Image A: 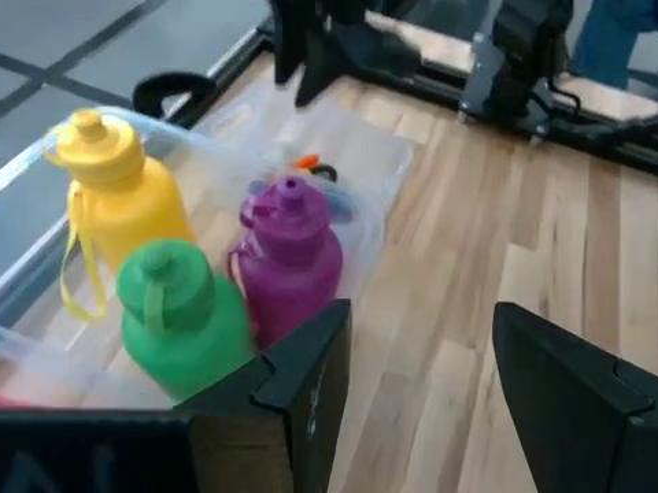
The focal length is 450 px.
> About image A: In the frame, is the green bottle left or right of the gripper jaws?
left
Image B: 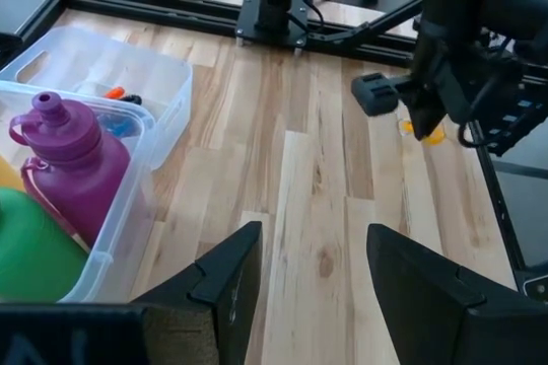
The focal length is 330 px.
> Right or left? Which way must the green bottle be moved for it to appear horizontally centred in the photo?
right
